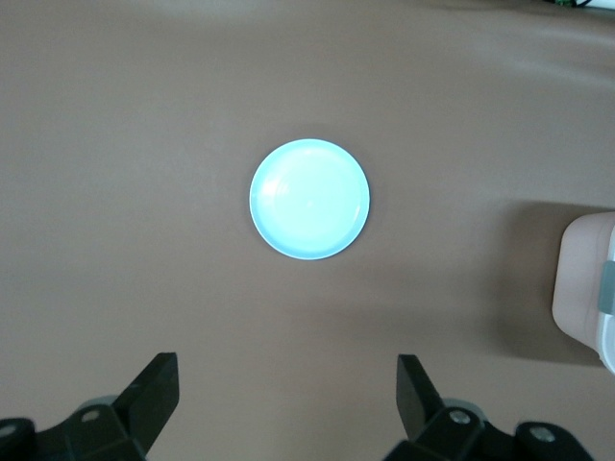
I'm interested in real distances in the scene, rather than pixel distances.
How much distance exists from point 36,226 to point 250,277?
357 millimetres

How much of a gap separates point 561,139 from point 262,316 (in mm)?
553

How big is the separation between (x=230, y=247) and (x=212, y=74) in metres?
0.275

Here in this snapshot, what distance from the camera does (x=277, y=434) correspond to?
0.612 metres

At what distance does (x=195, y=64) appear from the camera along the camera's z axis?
58.5cm

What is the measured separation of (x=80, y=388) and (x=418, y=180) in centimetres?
65.0

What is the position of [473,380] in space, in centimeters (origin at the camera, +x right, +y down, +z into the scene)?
(26.6, 23.9, 60.5)

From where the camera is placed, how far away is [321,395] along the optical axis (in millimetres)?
609

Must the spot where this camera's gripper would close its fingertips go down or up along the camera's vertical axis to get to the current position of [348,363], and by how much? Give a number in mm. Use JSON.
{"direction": "down", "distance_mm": 148}

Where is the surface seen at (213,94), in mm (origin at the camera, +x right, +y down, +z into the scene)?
(-153, -222, 587)

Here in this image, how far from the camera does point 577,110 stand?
58.1 cm

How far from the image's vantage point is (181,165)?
1.946ft

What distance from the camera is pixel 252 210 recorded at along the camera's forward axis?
0.577 metres

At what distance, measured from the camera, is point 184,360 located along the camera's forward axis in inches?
23.93

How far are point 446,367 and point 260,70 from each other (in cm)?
56.2

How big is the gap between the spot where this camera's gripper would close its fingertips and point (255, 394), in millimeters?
495

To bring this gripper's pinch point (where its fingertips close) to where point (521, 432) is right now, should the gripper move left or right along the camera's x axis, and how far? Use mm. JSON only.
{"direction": "right", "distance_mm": 66}

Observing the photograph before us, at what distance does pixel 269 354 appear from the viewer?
606 millimetres

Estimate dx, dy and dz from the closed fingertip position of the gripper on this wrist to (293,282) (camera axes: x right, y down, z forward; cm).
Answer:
(-1.7, 1.5, 43.6)

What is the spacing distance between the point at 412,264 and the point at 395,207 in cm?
9.5

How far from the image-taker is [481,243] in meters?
0.594

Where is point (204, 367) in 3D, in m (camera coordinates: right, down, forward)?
(-0.174, 0.218, 0.608)
